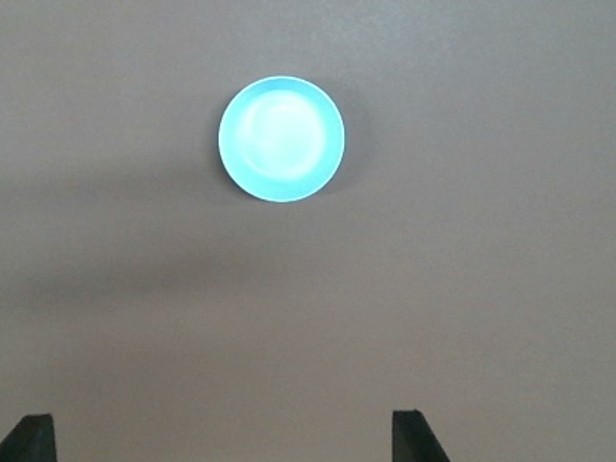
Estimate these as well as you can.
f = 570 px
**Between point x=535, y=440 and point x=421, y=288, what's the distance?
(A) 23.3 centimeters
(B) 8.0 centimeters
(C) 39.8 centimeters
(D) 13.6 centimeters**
A

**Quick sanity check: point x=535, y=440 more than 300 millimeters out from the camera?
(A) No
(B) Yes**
B

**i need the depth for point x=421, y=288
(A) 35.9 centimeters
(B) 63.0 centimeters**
B

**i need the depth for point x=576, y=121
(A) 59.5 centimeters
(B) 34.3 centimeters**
A

